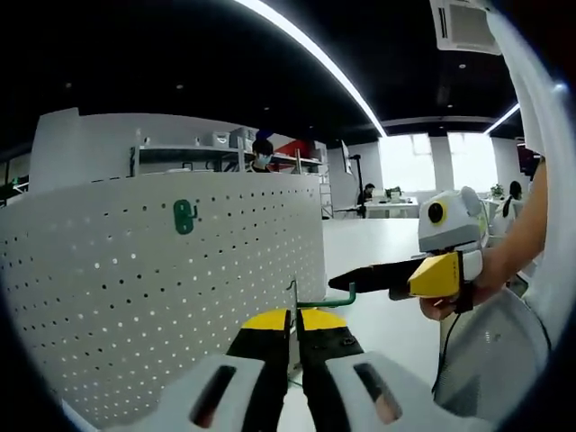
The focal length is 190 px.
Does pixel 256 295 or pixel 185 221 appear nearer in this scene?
pixel 185 221

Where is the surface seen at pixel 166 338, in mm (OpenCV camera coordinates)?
(-170, 163, 181)

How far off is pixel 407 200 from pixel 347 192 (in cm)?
211.6

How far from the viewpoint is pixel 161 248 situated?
0.194m

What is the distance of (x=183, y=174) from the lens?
8.55 inches

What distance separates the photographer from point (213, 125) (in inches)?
108.56

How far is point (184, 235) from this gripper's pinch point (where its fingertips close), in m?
0.170

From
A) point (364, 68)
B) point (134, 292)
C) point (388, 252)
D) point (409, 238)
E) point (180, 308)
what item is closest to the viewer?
point (134, 292)

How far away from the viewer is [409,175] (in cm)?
453.3

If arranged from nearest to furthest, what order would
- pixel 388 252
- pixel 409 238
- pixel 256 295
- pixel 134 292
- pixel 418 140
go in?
pixel 134 292, pixel 256 295, pixel 388 252, pixel 409 238, pixel 418 140

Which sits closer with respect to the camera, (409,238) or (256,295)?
(256,295)

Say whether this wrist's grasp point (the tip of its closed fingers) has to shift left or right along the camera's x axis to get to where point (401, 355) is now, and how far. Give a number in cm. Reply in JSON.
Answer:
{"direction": "right", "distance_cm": 23.0}

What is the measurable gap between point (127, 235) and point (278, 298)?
0.308 meters

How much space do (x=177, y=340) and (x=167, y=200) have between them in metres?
0.196

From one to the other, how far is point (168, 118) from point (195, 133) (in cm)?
53.6

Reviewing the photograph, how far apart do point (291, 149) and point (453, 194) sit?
445.9 centimetres

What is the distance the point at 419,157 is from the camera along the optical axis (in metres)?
4.312

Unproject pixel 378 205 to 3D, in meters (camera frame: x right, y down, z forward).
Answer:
(1.650, -0.268, 3.308)

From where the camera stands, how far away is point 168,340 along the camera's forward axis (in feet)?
0.603

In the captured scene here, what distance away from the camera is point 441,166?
13.272ft

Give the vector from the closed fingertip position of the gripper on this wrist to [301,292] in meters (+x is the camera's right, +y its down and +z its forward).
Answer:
(0.028, 0.128, 0.318)

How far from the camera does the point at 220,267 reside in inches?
10.46

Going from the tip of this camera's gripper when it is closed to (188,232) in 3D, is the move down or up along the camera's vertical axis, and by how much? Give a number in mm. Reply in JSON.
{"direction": "up", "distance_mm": 34}

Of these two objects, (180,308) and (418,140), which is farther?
(418,140)

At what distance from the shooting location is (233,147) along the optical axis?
8.542ft

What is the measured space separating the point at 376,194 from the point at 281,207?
3849 mm

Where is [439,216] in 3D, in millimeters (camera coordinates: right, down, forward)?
(166, -4, 164)
